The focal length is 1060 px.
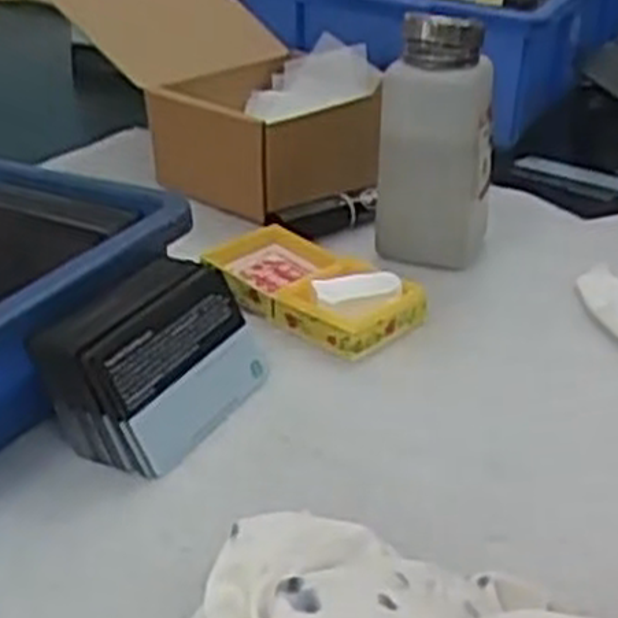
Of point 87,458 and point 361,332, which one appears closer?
point 87,458

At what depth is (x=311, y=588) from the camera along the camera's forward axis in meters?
0.318

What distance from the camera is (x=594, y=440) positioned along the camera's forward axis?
0.429 m

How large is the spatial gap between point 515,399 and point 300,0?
351 millimetres

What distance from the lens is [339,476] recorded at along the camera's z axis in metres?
0.412

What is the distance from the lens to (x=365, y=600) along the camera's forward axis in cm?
31.4

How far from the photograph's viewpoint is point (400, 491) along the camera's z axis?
1.331ft

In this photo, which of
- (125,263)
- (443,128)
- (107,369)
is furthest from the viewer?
(443,128)

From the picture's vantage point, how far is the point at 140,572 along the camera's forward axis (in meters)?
0.367

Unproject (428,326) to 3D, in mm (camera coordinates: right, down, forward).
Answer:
(57, 9, 508)

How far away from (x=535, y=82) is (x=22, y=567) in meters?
0.580

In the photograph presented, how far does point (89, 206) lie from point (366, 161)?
0.693ft

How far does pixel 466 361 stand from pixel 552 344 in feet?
0.150

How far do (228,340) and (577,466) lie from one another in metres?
0.156

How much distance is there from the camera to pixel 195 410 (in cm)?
43.2

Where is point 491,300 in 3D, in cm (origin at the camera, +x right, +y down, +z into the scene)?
(9.3, -0.4, 53.9)

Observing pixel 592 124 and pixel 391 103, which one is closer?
pixel 391 103

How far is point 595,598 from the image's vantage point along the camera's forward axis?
0.348 meters

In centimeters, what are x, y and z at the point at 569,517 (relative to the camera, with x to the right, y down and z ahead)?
(9.8, 7.9, 39.0)

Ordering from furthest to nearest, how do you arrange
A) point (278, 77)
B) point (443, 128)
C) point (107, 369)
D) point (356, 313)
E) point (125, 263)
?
point (278, 77) → point (443, 128) → point (356, 313) → point (125, 263) → point (107, 369)

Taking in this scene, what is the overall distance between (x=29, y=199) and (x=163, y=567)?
8.05 inches

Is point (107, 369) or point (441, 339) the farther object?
point (441, 339)

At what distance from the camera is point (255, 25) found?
696mm
